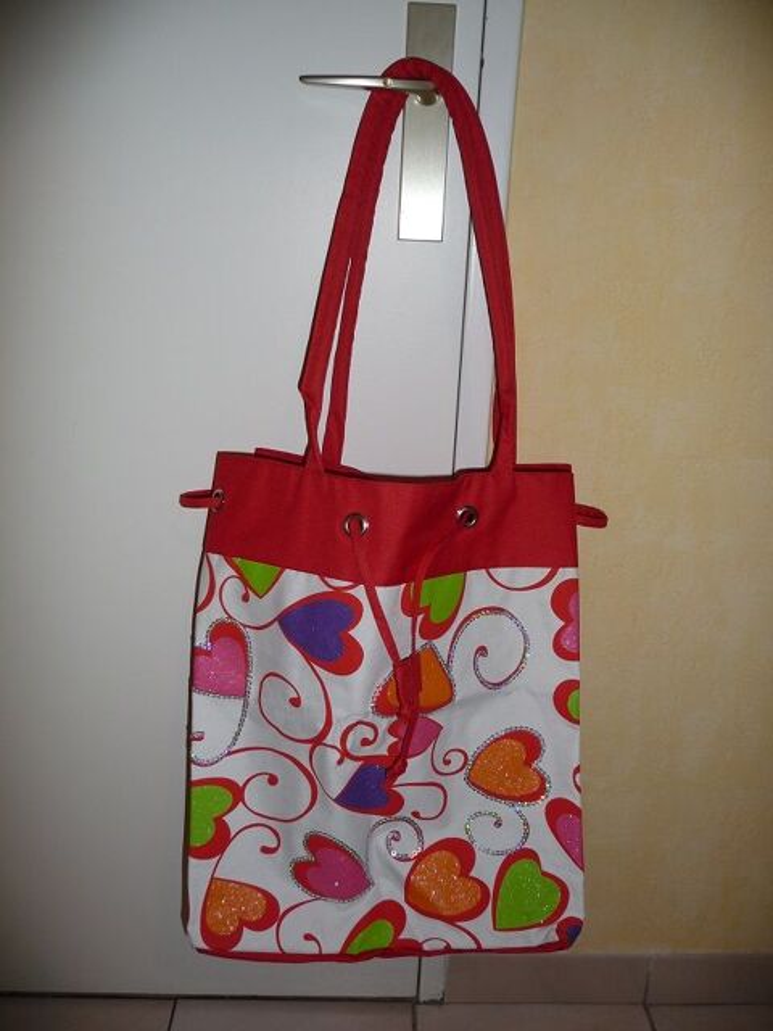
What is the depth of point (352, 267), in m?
0.747
